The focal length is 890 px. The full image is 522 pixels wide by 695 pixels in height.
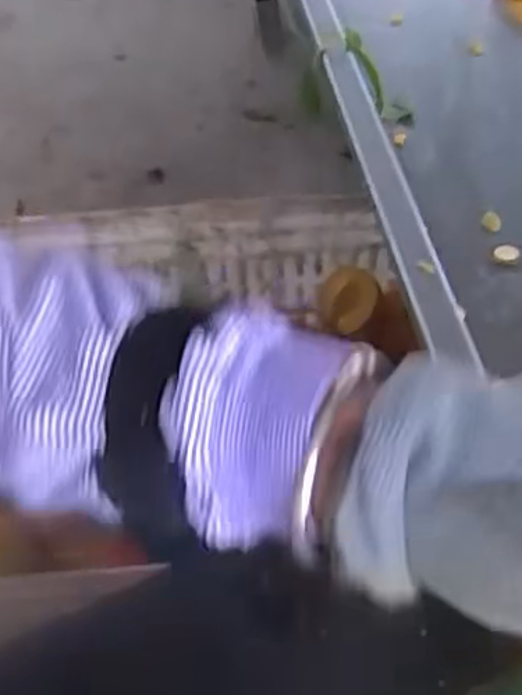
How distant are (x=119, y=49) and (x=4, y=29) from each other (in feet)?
0.694

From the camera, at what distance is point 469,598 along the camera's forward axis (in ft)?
0.718

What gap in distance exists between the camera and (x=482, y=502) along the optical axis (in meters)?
0.208

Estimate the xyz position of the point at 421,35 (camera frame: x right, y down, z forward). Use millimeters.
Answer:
(140, -272, 766)

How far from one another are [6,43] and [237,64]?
0.467 meters

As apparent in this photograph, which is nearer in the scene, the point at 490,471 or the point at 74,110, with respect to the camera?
the point at 490,471

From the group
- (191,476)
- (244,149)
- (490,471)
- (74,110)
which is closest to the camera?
(490,471)

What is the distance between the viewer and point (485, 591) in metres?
0.210

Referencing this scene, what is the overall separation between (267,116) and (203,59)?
7.64 inches

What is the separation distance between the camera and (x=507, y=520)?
0.204m

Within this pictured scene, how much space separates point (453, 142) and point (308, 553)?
49.2 cm

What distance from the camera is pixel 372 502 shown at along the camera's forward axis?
215 mm

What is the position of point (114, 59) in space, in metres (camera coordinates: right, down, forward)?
(-0.266, -0.530, 1.658)

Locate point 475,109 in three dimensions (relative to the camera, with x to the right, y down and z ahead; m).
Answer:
(0.168, -0.187, 0.688)

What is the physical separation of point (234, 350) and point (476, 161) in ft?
1.492

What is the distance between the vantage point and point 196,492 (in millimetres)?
248

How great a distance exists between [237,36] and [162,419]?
1.447 m

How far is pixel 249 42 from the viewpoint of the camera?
155.8 cm

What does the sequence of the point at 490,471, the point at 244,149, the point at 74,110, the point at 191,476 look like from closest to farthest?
the point at 490,471
the point at 191,476
the point at 244,149
the point at 74,110

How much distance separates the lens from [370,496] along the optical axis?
0.215 metres

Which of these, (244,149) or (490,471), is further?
(244,149)

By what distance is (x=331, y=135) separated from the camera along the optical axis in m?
1.380
